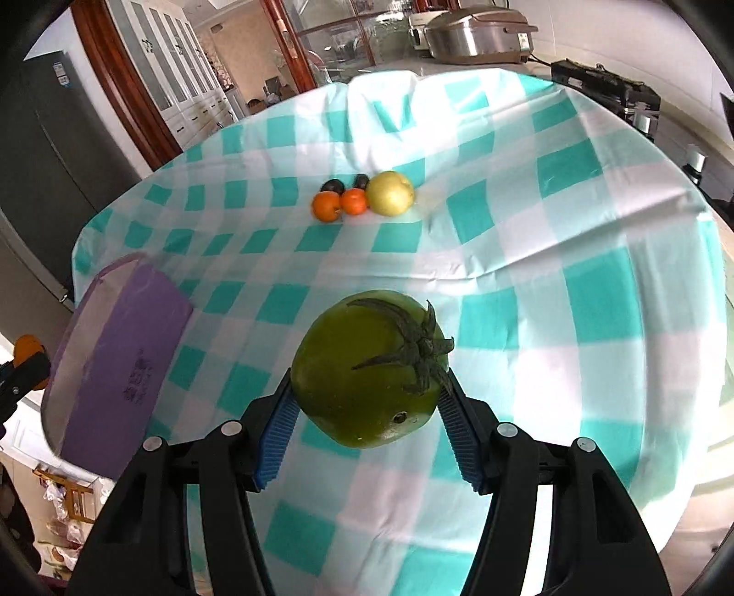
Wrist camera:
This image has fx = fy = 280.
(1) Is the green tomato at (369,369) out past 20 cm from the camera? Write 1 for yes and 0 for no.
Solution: 0
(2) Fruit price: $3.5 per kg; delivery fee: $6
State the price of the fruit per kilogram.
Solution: $3.5 per kg
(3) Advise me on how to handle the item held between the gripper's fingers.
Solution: Hold it gently but steadily so that it isn't bruised or dropped.
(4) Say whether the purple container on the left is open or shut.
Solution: The purple container is open.
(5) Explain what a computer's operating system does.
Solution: It manages the computer's hardware and lets other programs run on it.
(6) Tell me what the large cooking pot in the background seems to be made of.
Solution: It seems to be made of metal.
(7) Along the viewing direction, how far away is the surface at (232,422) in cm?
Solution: It's 7.5 cm away.
